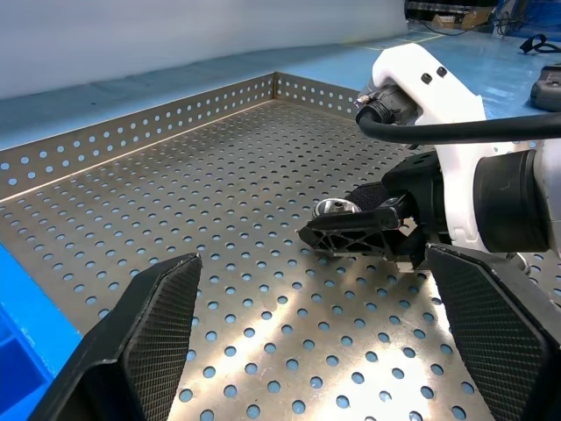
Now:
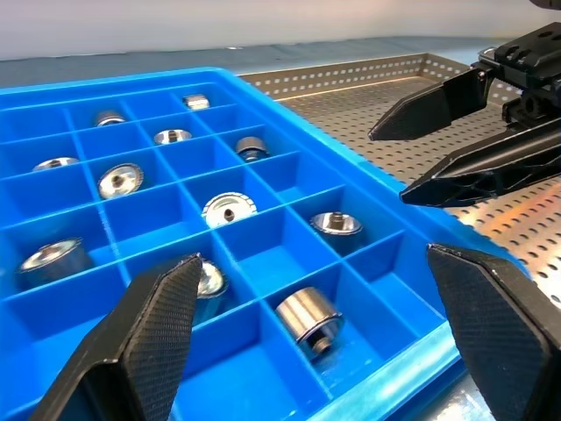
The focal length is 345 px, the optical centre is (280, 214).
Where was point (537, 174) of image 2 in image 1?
moved
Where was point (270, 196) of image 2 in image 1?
out of view
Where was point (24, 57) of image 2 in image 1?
out of view
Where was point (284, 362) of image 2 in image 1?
out of view
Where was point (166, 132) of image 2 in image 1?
out of view
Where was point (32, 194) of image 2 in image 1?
out of view
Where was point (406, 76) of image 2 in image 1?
[259, 102]
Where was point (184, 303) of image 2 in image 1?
on the gripper
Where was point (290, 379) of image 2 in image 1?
out of view
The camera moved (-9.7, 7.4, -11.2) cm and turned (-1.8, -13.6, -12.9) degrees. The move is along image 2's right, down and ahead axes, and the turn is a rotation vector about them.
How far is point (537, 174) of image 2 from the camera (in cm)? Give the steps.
Match in image 1: it moved, so can't triangulate
Estimated depth ≈ 14.5 cm
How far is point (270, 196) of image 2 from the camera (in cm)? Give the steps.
Match in image 1: out of view, so can't triangulate
Estimated depth ≈ 23.8 cm
